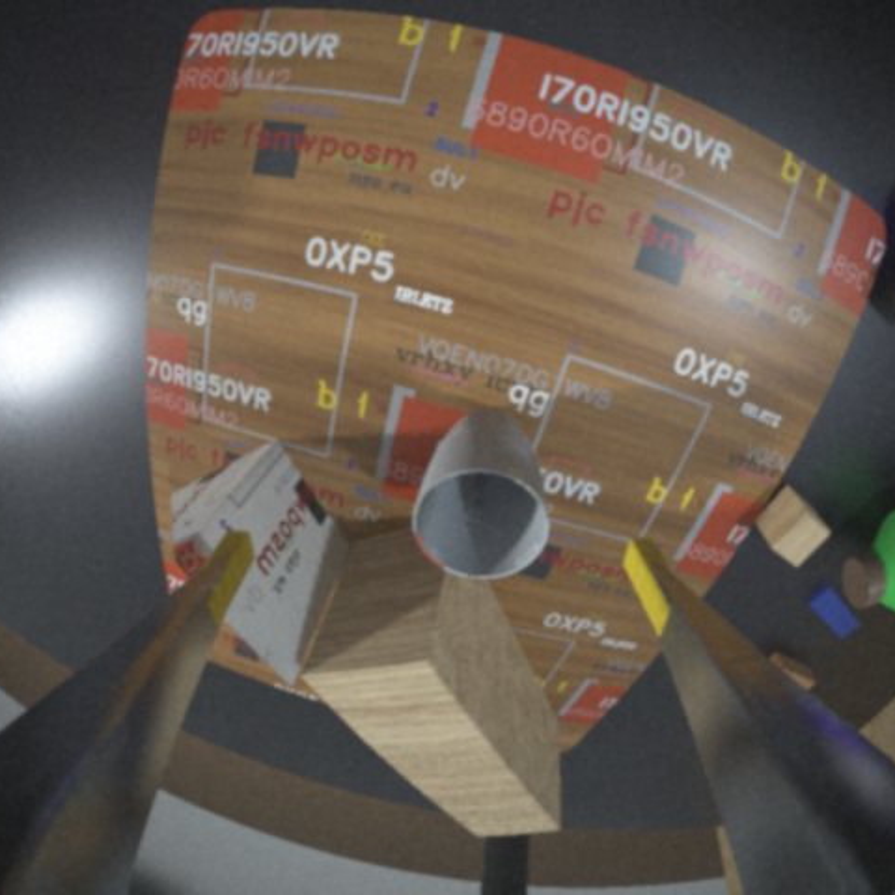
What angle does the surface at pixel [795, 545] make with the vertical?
89°
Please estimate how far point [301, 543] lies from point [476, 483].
88 mm
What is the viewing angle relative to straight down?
28°
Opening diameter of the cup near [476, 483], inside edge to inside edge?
44 mm
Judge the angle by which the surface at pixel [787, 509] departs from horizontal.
90°
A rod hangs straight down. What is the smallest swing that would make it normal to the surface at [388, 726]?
0°
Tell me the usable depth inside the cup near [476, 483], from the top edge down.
63 mm
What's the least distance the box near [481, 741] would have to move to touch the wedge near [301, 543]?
5 mm
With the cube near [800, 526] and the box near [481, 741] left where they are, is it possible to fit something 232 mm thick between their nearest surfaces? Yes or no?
no
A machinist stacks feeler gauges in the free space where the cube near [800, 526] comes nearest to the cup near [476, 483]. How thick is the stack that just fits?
130 mm
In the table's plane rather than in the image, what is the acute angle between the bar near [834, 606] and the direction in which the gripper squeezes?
35°
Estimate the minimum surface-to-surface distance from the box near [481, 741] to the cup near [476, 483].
21 mm
